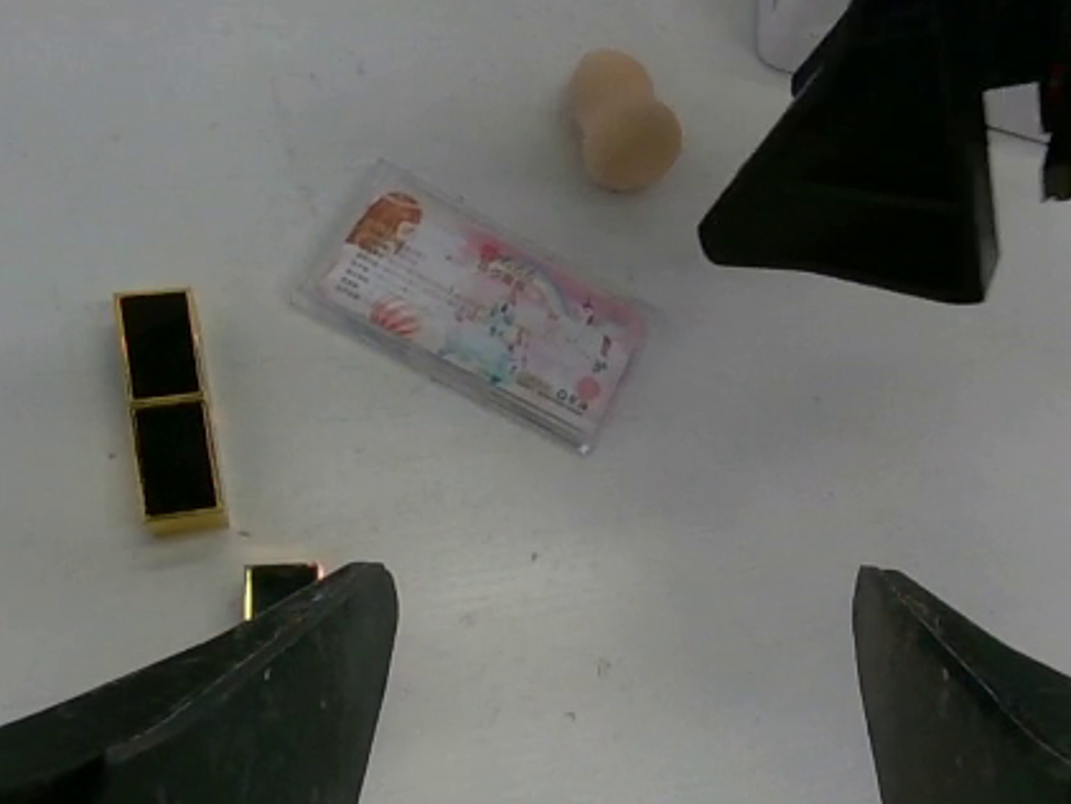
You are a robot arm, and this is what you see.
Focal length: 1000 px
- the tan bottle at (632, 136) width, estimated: 3.3 centimetres
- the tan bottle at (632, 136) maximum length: 5.3 centimetres
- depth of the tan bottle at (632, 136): 37.1 centimetres
